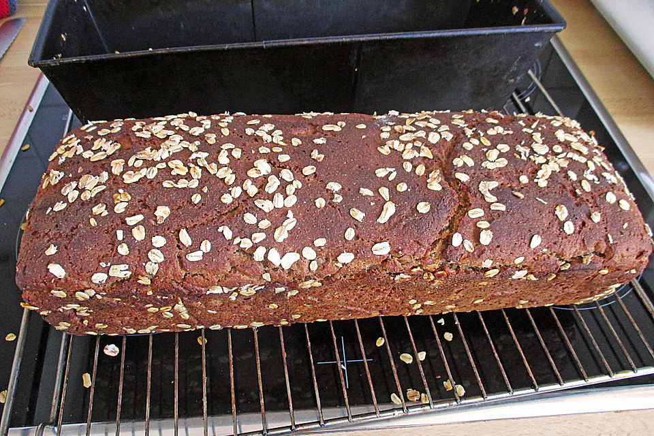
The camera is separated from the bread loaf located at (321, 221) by 0.292 m.
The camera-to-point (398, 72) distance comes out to 0.380 m.
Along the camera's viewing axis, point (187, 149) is 0.317 m out.
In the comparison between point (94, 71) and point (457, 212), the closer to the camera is point (457, 212).
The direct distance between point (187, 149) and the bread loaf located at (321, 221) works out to 0.083 m.
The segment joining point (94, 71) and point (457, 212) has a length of 0.222 m.
